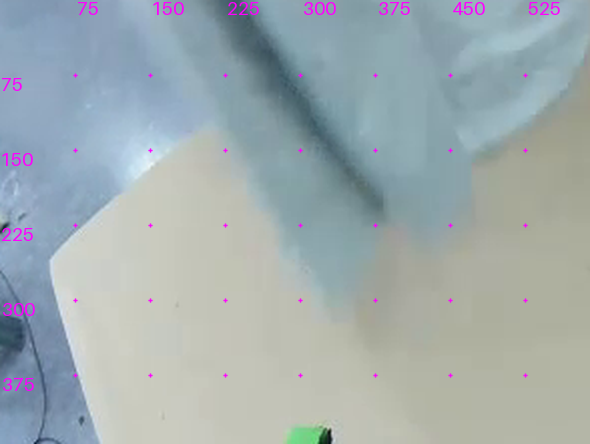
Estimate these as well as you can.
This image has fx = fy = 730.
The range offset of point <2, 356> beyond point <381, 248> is 154.3 centimetres.
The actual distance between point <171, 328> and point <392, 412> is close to 21.5 centimetres.
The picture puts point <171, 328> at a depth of 60.9 centimetres.
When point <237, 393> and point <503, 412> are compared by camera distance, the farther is point <237, 393>.
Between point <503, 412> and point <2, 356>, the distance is 194.3 centimetres.
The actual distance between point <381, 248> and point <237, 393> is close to 16.0 centimetres.
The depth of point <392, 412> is 48.4 centimetres.
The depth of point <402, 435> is 47.5 centimetres.
